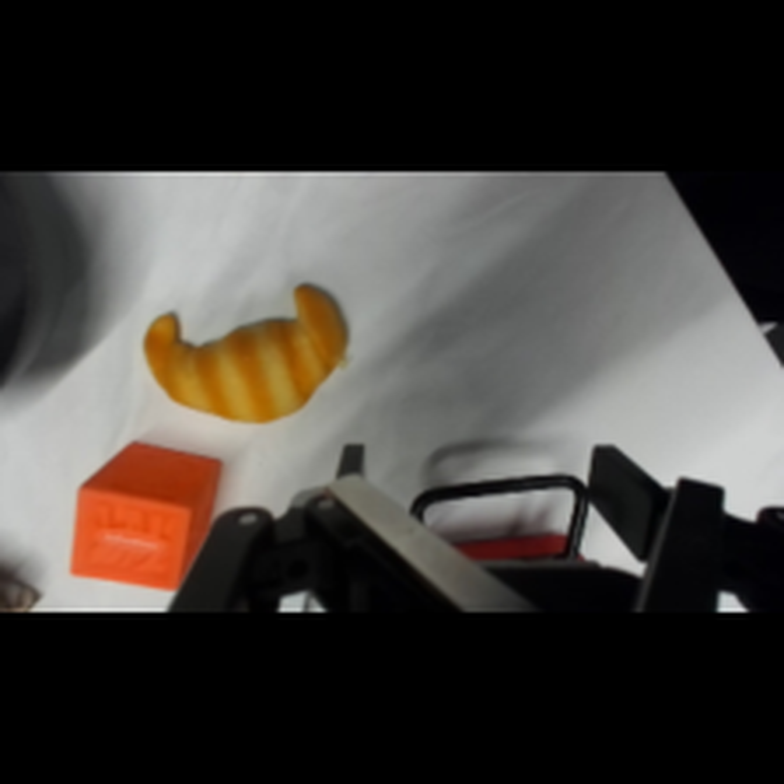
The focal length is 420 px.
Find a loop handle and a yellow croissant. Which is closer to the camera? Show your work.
Loop handle: at (509, 505), depth ≈ 28.9 cm
Yellow croissant: at (250, 362), depth ≈ 22.1 cm
Compare the depths: 22.1 < 28.9
Closer to the camera: yellow croissant
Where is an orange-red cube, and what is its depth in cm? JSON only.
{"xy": [148, 512], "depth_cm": 21.6}
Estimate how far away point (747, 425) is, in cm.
28.5
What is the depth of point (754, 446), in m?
0.291
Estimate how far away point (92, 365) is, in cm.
23.6
